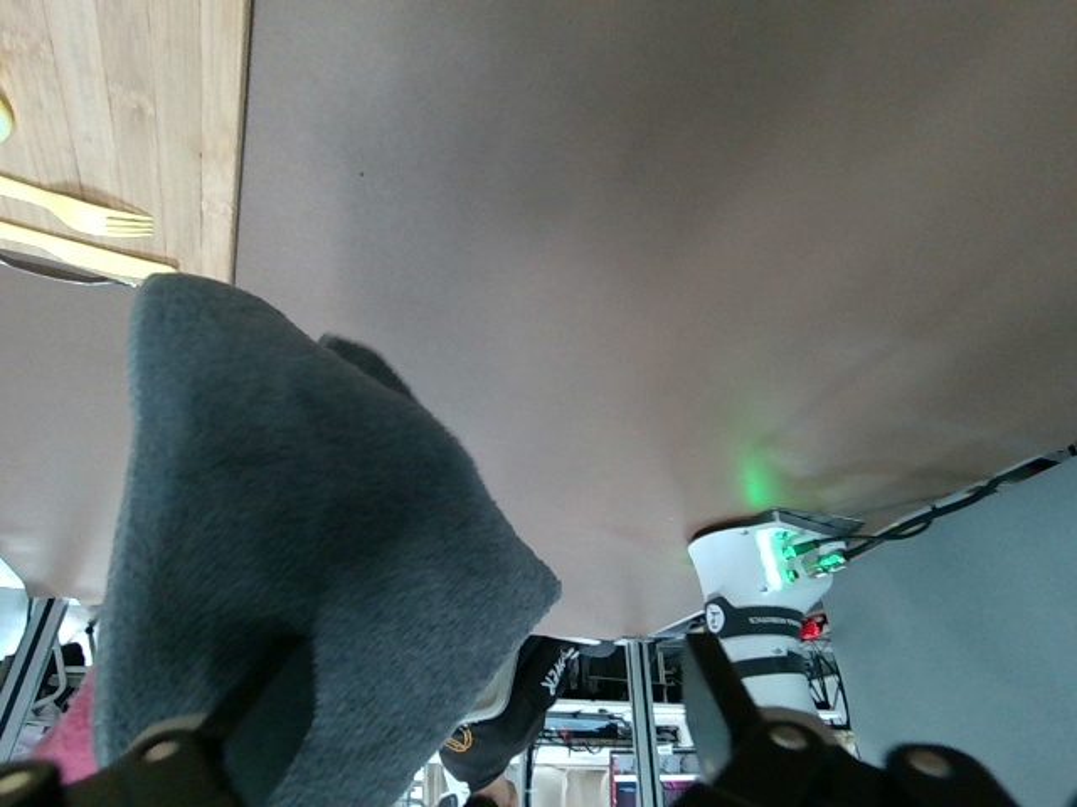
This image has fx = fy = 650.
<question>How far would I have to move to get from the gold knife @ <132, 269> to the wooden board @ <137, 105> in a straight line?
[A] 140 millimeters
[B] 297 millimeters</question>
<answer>A</answer>
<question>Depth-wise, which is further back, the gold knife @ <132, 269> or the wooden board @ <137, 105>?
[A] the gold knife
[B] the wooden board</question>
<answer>A</answer>
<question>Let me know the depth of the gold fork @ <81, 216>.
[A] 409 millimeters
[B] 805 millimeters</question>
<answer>A</answer>
